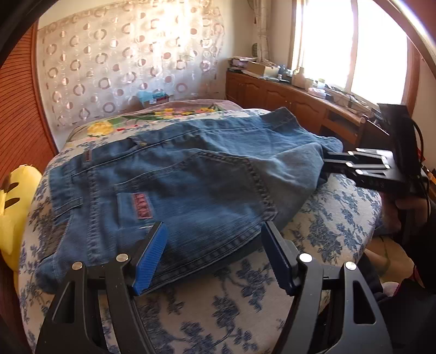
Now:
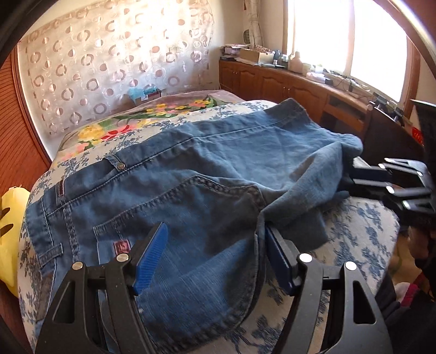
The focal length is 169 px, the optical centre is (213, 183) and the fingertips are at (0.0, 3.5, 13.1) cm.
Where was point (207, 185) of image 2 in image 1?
[208, 156]
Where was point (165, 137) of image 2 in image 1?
[178, 127]
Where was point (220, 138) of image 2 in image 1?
[221, 132]
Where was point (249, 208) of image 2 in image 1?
[243, 173]
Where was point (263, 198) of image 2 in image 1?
[253, 166]
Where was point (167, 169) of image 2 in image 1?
[179, 149]
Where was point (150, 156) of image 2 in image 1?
[166, 139]
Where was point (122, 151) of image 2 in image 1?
[143, 134]
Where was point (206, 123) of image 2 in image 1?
[210, 121]
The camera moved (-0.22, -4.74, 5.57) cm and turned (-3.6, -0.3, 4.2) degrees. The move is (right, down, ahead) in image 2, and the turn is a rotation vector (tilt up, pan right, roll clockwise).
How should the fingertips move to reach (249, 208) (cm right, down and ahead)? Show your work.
Match in image 1: (243, 173)
Lens distortion: small
With the camera's turn undone = (243, 173) rotated by (3.6, 0.3, -4.2) degrees = (243, 160)
Disparity in y = 160 − 208 = -48 px
Pixels from centre = 160 − 183 = -23 px
Depth = (focal length × move down − pixels from centre × move ahead) / disparity = (169 × (-4.74) − (-23) × 5.57) / (-48) = (-801.06 − (-128.11)) / (-48) = -672.95 / (-48) = 14.0 cm
Right of the camera = (x − centre x) × depth / focal length = (249 − 213) × 14.0 / 169 = 3.0 cm
Down from the camera = (y − centre y) × depth / focal length = (208 − 183) × 14.0 / 169 = 2.1 cm
From the fingertips = (right, down, depth) − fingertips = (3.0, 2.1, 14.0) − (0.0, 3.5, 13.1) = (3.0, -1.4, 0.9) cm
Between the fingers? maybe
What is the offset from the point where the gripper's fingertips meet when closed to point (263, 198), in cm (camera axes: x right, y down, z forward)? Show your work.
Match in image 1: (253, 166)
Lens distortion: small
With the camera's turn undone = (253, 166) rotated by (3.6, 0.3, -4.2) degrees = (253, 152)
Disparity in y = 152 − 198 = -46 px
Pixels from centre = 152 − 183 = -31 px
Depth = (focal length × move down − pixels from centre × move ahead) / disparity = (169 × (-4.74) − (-31) × 5.57) / (-46) = (-801.06 − (-172.67)) / (-46) = -628.39 / (-46) = 13.7 cm
Right of the camera = (x − centre x) × depth / focal length = (263 − 213) × 13.7 / 169 = 4.1 cm
Down from the camera = (y − centre y) × depth / focal length = (198 − 183) × 13.7 / 169 = 1.2 cm
From the fingertips = (right, down, depth) − fingertips = (4.1, 1.2, 13.7) − (0.0, 3.5, 13.1) = (4.1, -2.3, 0.6) cm
Between the fingers? no
